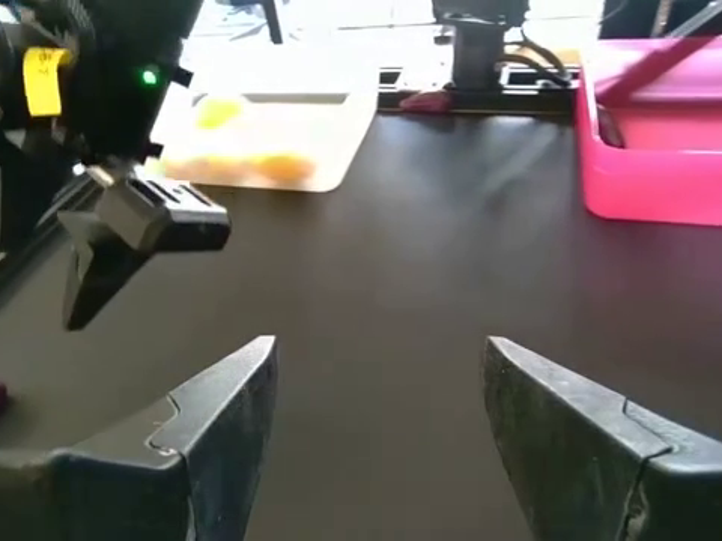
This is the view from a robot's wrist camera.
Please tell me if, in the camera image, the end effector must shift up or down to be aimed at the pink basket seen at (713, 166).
up
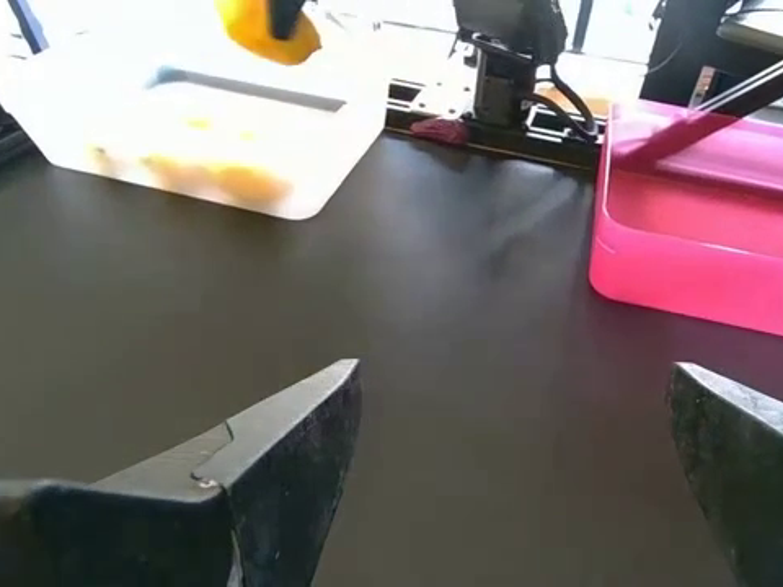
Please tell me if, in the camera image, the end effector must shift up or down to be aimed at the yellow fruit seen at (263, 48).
up
